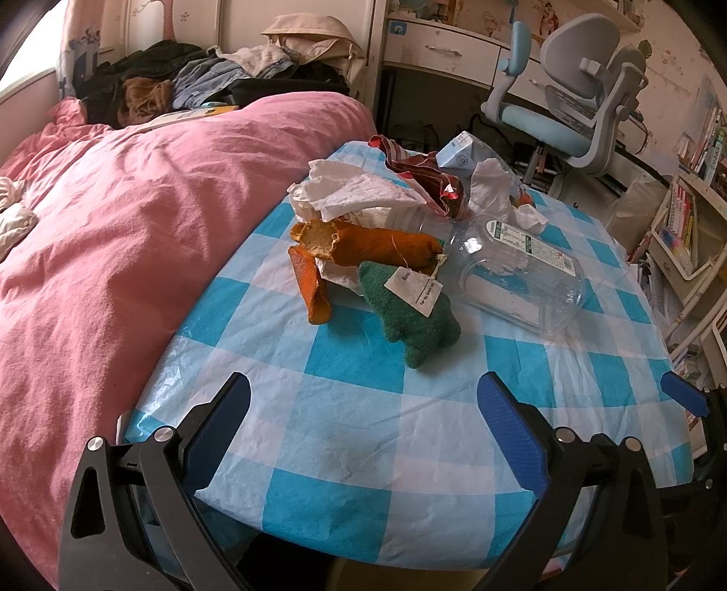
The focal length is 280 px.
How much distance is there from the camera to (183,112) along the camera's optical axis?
499 millimetres

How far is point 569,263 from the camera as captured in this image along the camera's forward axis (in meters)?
0.171

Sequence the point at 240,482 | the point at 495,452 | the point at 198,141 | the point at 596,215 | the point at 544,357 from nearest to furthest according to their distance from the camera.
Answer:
the point at 240,482
the point at 495,452
the point at 544,357
the point at 198,141
the point at 596,215

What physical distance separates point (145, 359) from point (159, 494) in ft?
0.410

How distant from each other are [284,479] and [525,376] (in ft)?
0.536

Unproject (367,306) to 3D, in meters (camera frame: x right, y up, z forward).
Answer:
(0.003, -0.008, 0.193)

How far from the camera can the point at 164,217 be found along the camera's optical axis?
0.596 ft

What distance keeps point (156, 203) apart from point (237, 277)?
103 millimetres

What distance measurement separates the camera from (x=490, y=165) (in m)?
0.200

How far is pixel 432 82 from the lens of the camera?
1.135m

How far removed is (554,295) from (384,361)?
133 mm

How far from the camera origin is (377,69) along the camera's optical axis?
2.423ft

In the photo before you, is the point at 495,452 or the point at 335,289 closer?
the point at 495,452

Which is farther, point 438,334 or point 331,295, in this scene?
point 331,295

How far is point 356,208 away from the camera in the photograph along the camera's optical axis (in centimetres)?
17.8

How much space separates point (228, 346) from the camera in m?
0.154

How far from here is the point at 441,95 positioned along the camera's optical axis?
1.174m

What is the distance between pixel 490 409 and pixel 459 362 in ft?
0.247

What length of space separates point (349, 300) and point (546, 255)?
0.148m

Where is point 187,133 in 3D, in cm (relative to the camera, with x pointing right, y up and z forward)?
(-25.2, 23.2, 29.8)

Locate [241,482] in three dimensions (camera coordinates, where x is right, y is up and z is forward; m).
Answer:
(-0.058, -0.089, 0.104)

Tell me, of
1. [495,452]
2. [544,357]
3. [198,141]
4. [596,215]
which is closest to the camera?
[495,452]
